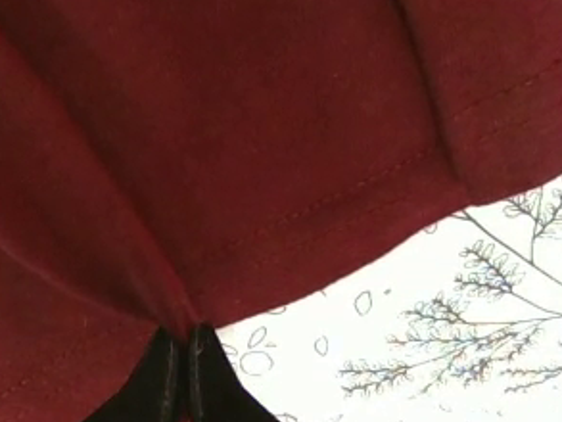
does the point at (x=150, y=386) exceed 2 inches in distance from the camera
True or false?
True
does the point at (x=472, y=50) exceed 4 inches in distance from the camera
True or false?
True
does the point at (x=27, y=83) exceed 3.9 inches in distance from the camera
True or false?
True
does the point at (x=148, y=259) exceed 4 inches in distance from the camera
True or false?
True
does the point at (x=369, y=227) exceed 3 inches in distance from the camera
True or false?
True
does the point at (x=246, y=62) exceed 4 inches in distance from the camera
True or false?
True
